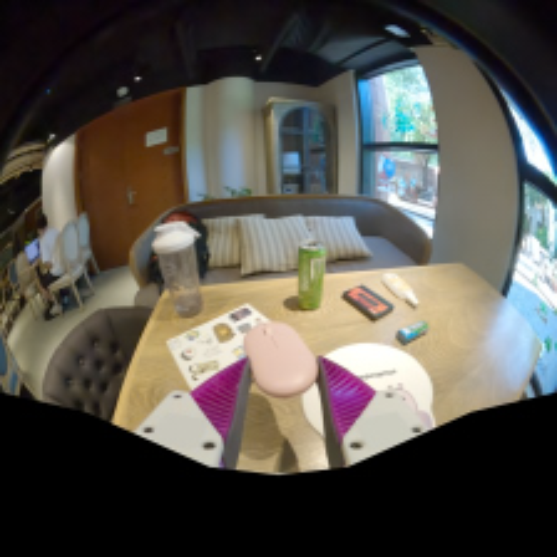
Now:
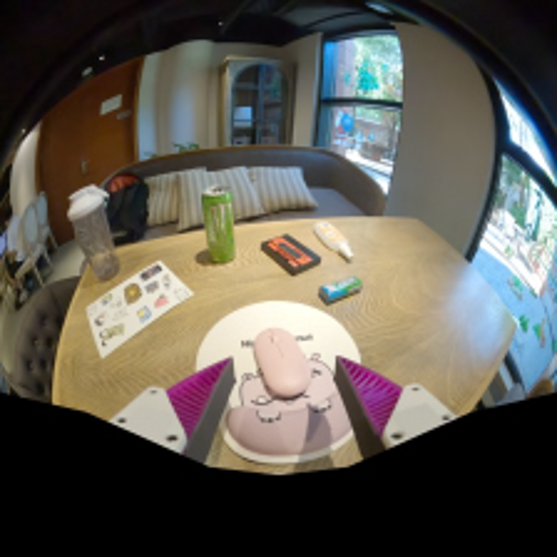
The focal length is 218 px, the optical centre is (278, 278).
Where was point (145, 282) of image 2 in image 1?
[236, 323]
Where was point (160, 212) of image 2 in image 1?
[221, 255]
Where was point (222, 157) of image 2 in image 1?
[279, 205]
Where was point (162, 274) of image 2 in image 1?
[253, 317]
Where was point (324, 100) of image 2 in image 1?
[366, 145]
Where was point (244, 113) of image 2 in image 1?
[292, 159]
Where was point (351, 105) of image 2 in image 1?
[391, 150]
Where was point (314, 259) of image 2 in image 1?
[388, 307]
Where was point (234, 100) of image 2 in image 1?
[282, 145]
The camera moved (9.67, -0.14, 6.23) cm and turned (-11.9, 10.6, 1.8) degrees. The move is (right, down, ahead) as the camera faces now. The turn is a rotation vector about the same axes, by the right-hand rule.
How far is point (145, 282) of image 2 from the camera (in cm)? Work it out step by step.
In image 1: (236, 323)
Lens distortion: too large to triangulate
Estimated depth ≈ 38.4 cm
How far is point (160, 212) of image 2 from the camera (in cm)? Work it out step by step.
In image 1: (221, 255)
Lens distortion: too large to triangulate
Estimated depth ≈ 104.1 cm
